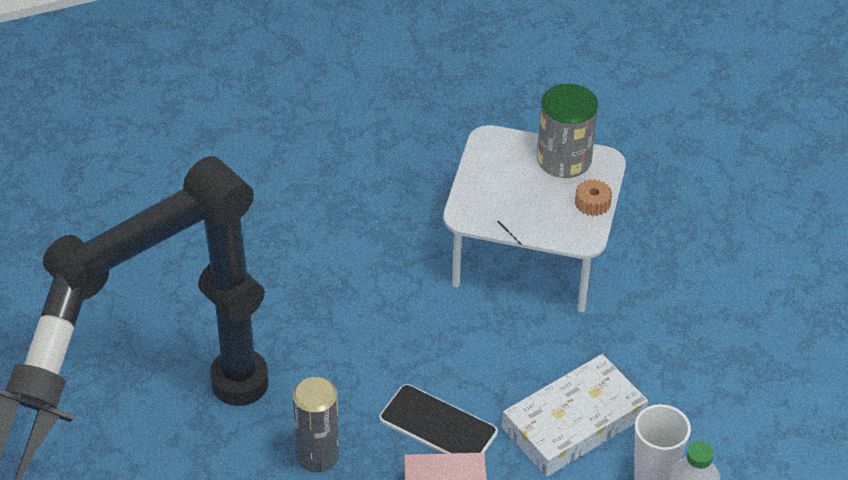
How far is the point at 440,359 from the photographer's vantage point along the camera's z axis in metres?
2.504

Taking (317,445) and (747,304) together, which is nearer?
(317,445)

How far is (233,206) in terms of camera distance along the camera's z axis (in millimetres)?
2179

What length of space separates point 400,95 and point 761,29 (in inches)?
22.52

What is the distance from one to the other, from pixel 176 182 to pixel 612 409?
720 millimetres

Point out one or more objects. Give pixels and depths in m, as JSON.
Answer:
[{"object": "can", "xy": [316, 424], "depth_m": 2.303}, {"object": "gear", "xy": [593, 197], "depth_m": 2.492}]

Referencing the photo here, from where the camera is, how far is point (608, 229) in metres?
2.486

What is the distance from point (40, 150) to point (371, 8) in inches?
22.13

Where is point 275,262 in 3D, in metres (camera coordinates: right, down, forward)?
(-0.202, 0.031, 2.611)

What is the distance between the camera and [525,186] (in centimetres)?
253.4

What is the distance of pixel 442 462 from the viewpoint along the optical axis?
233.9 cm

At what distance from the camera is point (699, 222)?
2672mm

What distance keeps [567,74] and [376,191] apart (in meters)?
0.371

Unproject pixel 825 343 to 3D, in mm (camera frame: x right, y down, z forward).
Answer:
(529, 136, 2531)

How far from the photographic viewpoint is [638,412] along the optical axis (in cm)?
242.5

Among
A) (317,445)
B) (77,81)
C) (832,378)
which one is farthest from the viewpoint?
(77,81)

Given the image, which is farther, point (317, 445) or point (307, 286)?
point (307, 286)

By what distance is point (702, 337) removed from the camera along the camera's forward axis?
2.535 m
